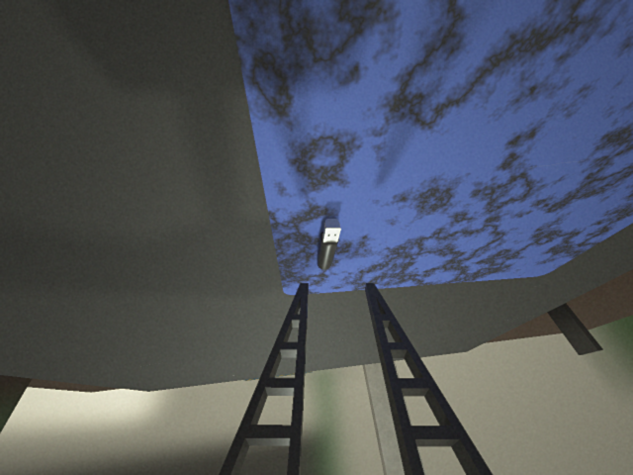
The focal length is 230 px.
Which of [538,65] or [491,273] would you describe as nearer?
[538,65]

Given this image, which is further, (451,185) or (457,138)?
(451,185)

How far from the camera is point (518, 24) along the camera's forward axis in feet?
0.224

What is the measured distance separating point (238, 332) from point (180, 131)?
0.806ft

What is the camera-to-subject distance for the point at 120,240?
0.127 m

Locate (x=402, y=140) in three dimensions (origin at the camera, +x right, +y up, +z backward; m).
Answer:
(0.036, 0.040, -0.094)

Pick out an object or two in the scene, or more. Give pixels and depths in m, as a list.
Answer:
- plug (328,243): 0.128 m

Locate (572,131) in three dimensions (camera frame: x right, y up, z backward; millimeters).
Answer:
(111, 46, -99)

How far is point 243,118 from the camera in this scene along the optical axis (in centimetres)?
8.3

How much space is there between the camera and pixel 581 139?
0.336 feet

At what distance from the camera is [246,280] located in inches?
6.89

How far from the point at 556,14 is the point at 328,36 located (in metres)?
0.068

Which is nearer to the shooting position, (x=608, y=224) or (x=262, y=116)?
(x=262, y=116)

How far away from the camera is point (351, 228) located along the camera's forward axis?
0.136 meters

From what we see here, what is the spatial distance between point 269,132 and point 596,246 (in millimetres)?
272

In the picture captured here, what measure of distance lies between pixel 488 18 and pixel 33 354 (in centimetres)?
46.8

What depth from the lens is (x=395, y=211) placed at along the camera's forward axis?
128mm

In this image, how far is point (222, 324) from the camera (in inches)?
9.56
